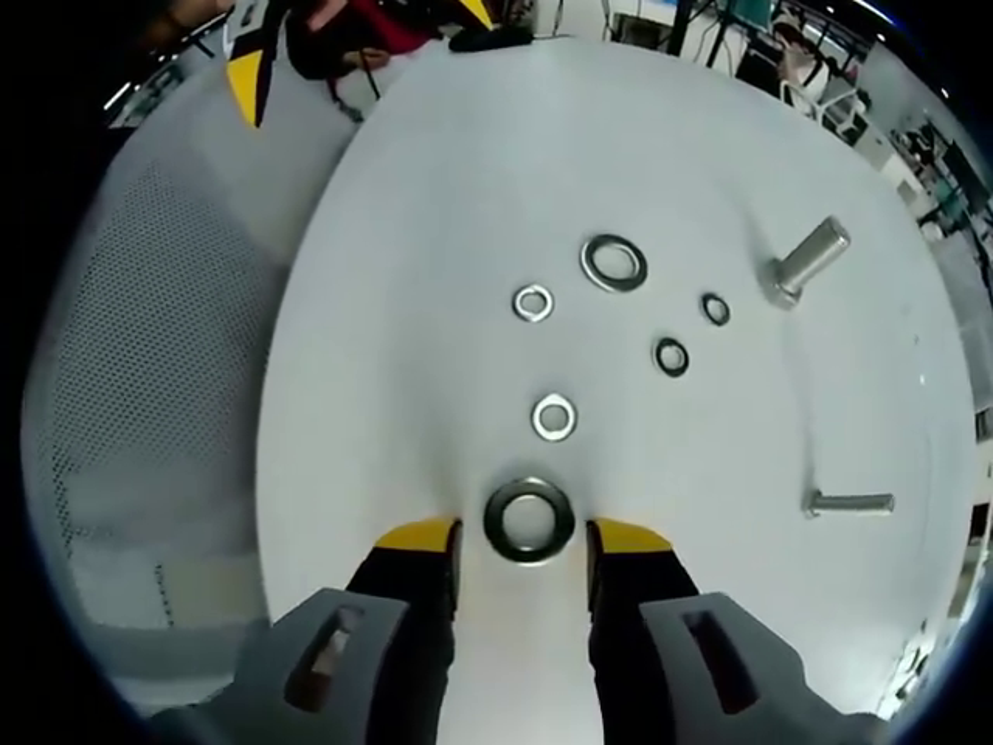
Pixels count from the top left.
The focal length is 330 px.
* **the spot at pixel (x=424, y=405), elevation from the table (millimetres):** 0
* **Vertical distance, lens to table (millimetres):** 131
